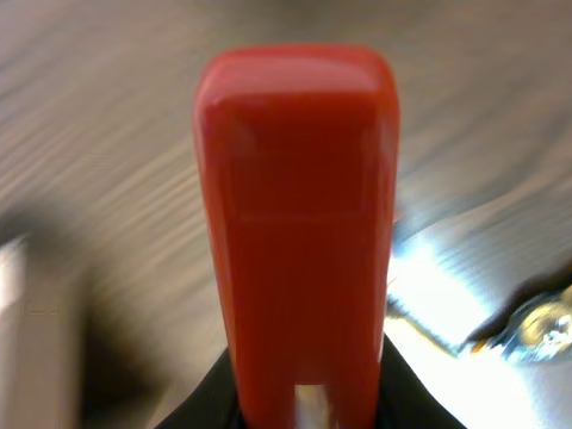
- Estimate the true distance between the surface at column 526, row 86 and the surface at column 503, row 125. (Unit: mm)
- 20 millimeters.
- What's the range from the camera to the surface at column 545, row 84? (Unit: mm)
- 173 millimeters.
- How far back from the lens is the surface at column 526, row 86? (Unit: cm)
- 17.5 centimeters.
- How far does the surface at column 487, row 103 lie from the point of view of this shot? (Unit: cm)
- 18.1 centimeters.
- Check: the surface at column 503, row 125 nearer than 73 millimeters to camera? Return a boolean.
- False
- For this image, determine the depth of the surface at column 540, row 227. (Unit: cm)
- 19.4 centimeters.
